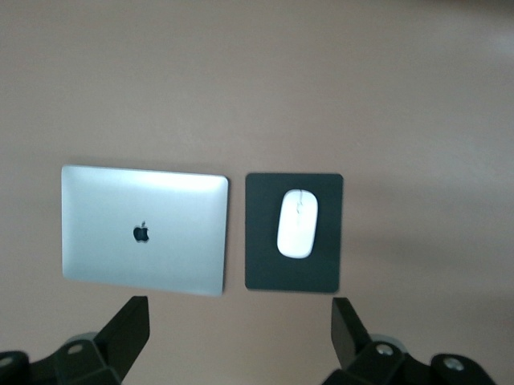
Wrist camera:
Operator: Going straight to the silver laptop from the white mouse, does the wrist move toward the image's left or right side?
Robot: Left
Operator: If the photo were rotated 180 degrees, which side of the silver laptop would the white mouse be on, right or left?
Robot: Left
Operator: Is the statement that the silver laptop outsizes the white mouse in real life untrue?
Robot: No
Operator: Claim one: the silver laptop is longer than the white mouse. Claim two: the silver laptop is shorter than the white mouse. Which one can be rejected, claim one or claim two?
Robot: Claim two
